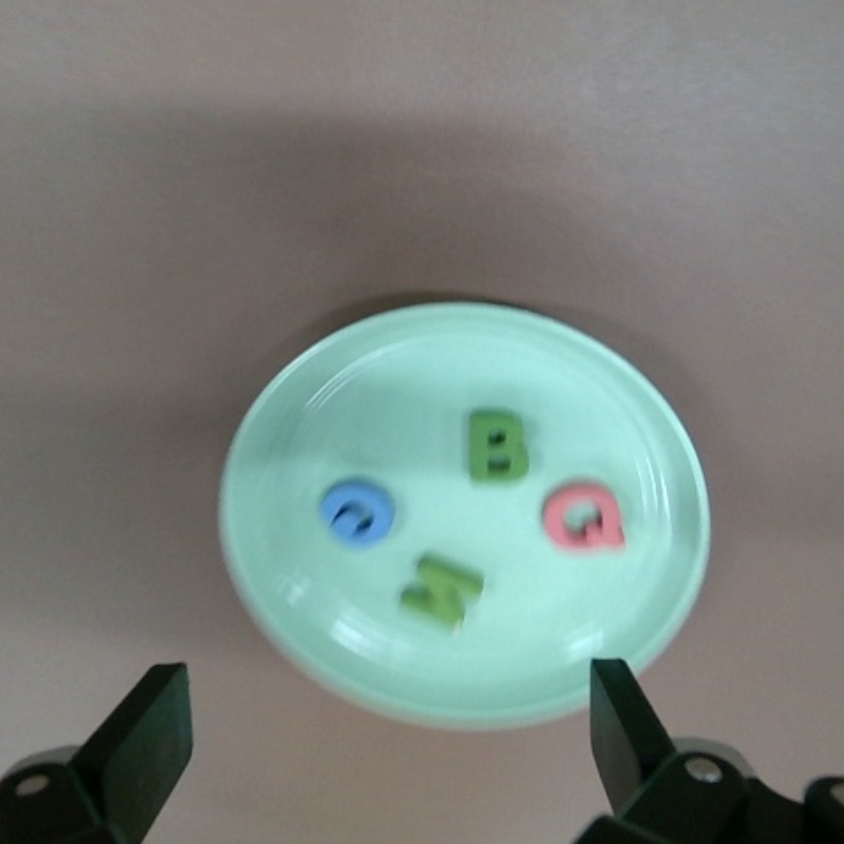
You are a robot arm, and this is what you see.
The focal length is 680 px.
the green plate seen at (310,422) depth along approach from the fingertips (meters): 0.131
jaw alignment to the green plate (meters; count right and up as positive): -0.041, 0.046
